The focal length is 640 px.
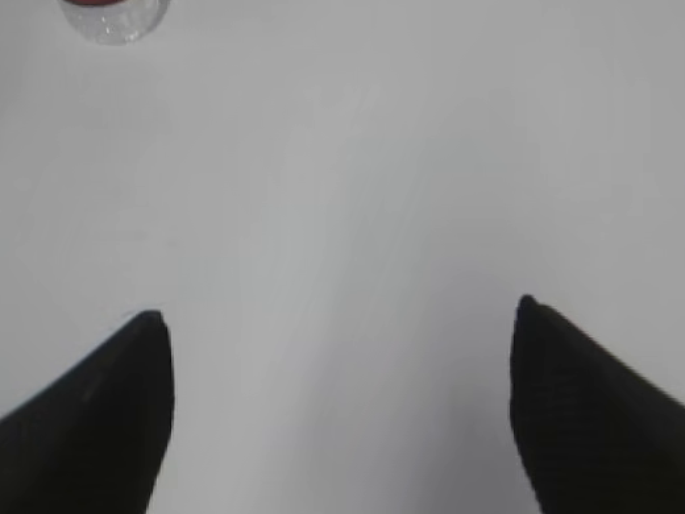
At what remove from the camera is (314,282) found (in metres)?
0.35

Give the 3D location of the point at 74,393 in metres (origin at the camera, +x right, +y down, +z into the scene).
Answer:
(-0.036, 0.018, 0.090)

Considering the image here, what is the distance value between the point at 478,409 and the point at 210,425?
0.422 ft

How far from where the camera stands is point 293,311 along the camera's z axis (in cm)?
34.0

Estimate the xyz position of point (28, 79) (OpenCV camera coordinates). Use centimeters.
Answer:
(-20.1, -11.3, 41.2)

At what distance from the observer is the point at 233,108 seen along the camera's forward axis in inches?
15.82

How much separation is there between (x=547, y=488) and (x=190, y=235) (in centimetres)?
28.4

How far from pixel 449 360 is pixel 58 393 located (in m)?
0.26

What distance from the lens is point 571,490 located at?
9.8cm

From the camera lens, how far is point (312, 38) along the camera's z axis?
42.8cm

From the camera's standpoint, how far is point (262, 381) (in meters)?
0.32

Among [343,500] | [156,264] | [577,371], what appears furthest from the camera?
[156,264]

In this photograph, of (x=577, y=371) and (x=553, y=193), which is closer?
(x=577, y=371)

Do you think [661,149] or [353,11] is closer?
[661,149]

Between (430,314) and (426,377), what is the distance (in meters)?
0.03

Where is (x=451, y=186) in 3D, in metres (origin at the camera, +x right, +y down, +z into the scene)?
(0.064, -0.041, 0.375)

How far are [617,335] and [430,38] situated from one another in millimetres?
224

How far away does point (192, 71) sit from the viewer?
0.41 meters

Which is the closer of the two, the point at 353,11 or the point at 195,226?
the point at 195,226

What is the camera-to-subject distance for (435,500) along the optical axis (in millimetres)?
300

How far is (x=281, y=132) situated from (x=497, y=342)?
17.8 cm

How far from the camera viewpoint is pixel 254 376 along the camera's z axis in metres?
0.33

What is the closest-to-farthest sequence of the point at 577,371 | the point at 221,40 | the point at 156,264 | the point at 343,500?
the point at 577,371 → the point at 343,500 → the point at 156,264 → the point at 221,40
